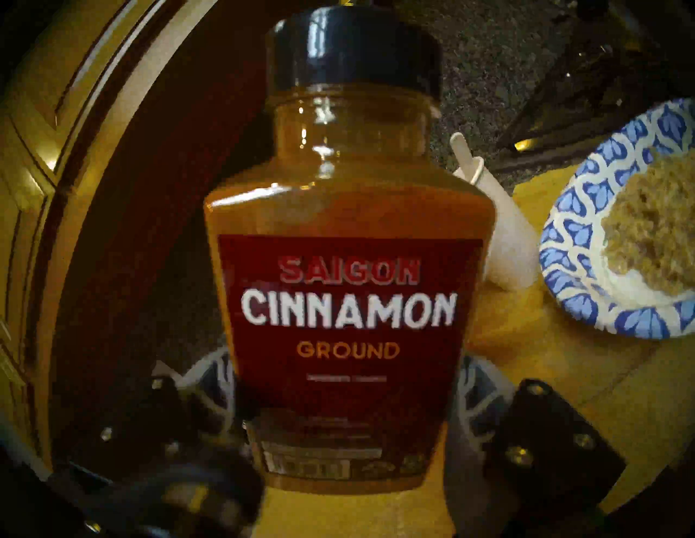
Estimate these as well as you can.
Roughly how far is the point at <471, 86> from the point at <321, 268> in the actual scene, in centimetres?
64.6

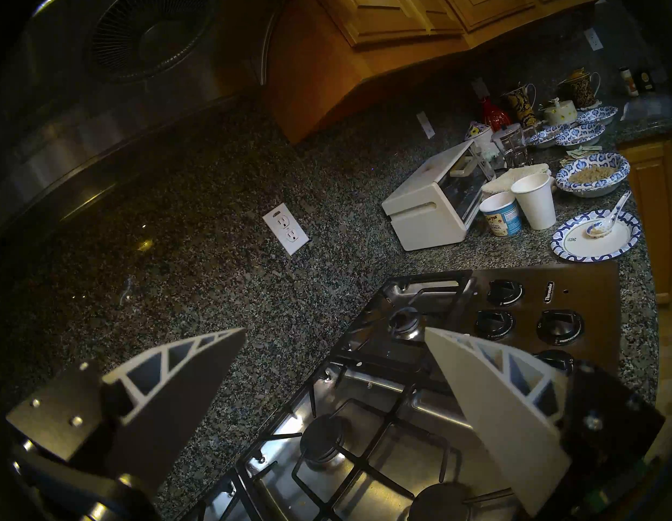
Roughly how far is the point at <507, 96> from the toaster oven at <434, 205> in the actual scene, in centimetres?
104.6

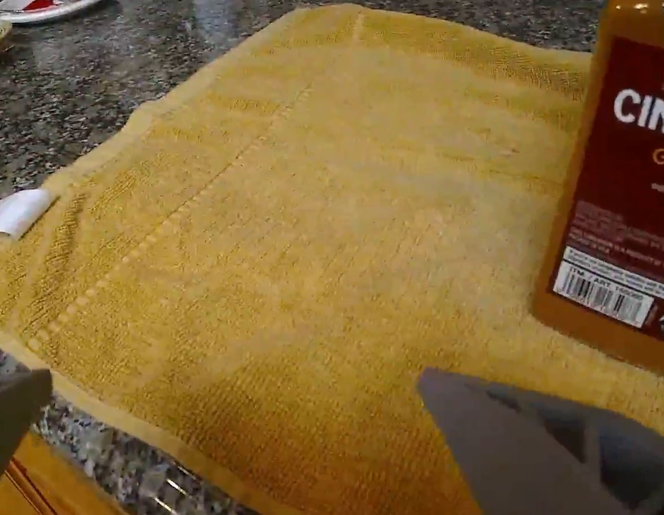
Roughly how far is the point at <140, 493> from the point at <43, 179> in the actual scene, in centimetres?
21.7

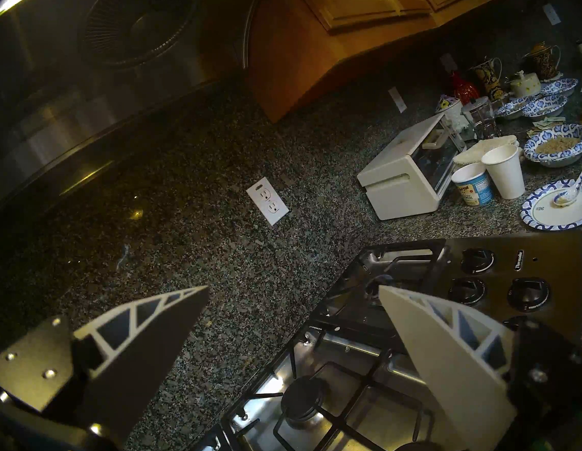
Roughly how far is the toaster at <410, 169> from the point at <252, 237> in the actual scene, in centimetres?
46.0

